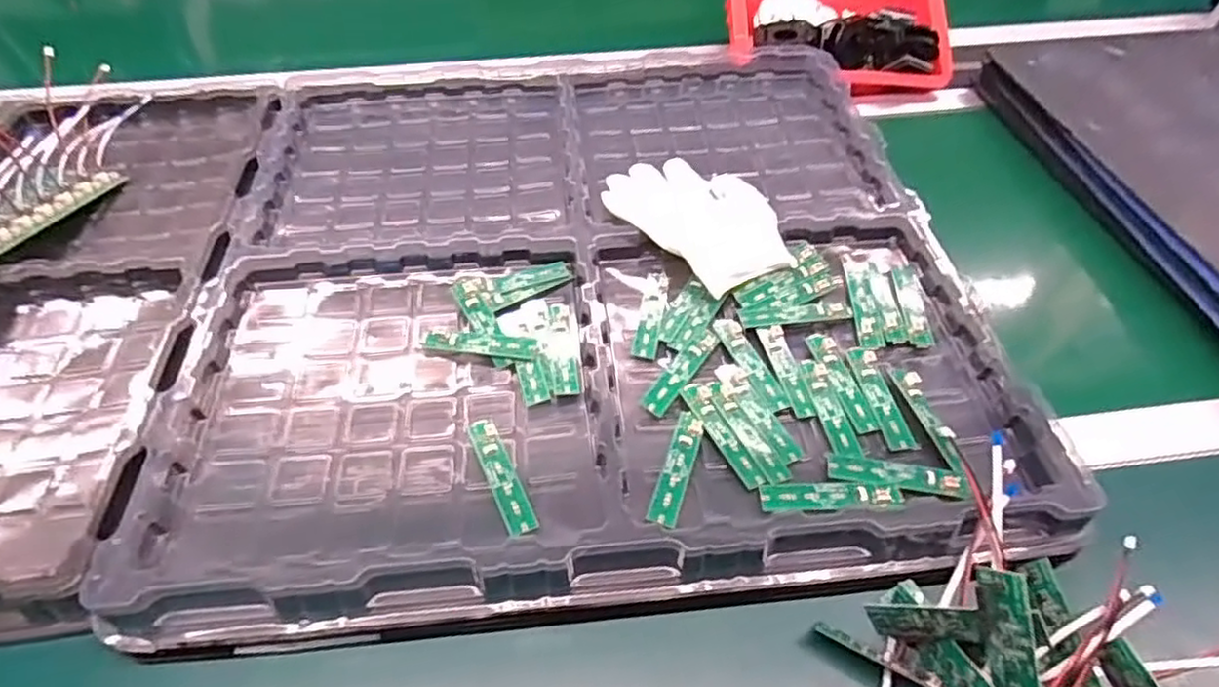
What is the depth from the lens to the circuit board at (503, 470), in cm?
42.0
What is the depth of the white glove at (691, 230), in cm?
57.4
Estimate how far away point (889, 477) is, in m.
0.42
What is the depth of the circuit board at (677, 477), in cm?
42.6
